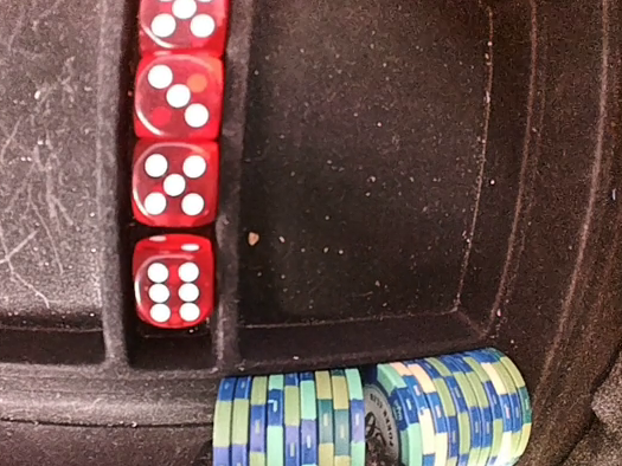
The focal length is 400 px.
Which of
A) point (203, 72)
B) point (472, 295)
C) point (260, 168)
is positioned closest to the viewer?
point (203, 72)

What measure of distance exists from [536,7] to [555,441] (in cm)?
12.2

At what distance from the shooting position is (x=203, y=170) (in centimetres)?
6.9

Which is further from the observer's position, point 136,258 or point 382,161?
point 382,161

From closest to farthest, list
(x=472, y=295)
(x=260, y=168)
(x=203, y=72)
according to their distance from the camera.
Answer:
(x=203, y=72) < (x=260, y=168) < (x=472, y=295)

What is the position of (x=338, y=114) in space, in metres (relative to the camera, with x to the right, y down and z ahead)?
(0.006, -0.027, 0.090)

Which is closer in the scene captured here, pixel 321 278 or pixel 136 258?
pixel 136 258

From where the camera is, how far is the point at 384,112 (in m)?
0.09

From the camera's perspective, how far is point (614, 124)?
0.240ft

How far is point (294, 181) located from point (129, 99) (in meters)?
0.04

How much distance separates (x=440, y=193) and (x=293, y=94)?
0.05 metres

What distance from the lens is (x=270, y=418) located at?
76mm

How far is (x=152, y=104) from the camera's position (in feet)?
0.21

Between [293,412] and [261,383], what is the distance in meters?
0.01

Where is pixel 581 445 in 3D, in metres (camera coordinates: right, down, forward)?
(0.089, 0.067, 0.098)

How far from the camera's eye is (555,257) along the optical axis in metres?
0.09

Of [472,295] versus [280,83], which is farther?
[472,295]

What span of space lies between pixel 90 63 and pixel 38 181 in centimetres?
2.8

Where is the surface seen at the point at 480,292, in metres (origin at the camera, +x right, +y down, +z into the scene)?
(0.048, 0.016, 0.106)

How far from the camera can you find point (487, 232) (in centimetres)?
10.4

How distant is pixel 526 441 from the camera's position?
0.288ft

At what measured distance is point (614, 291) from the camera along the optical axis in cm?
8.6

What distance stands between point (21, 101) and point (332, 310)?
9.0 cm
